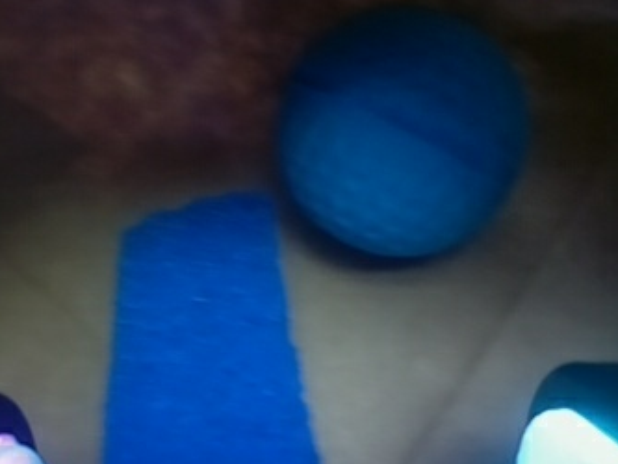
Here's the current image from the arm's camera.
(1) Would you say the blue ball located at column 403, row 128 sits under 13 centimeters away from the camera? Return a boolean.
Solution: true
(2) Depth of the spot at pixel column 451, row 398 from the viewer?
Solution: 10.0 centimeters
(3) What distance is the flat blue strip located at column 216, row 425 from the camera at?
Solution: 7.8 centimeters
